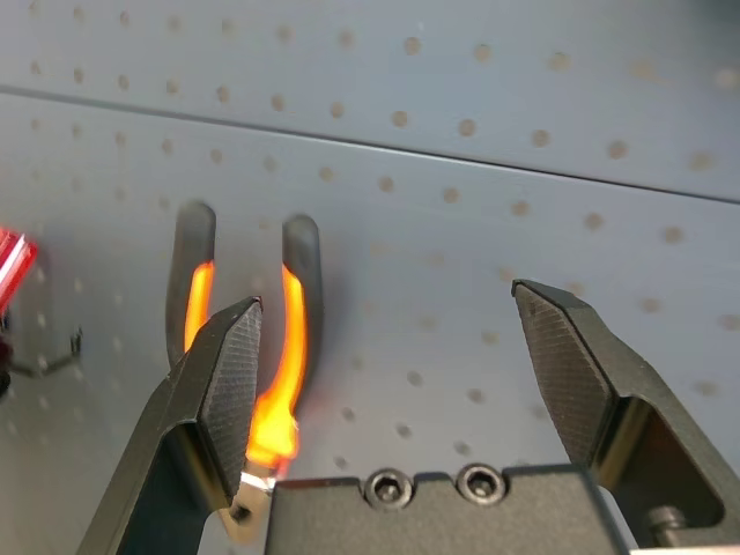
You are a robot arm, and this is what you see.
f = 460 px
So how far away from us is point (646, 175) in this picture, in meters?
0.17m.
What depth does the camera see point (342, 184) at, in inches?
8in.
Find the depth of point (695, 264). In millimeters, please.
171mm.
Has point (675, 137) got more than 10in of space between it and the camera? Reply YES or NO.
NO.
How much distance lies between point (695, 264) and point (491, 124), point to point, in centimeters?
9cm.
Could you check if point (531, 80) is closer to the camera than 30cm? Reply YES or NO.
YES.
